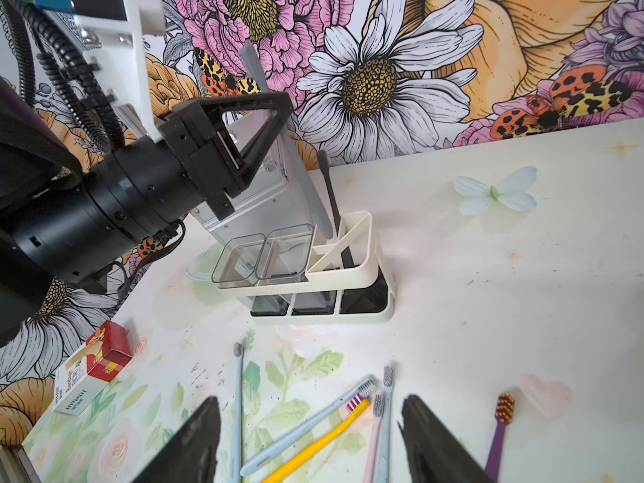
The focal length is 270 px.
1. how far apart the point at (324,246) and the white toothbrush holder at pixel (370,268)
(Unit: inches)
2.4
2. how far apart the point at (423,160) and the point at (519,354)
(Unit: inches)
13.3
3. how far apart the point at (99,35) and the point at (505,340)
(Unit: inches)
15.9
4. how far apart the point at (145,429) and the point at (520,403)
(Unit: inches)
19.9
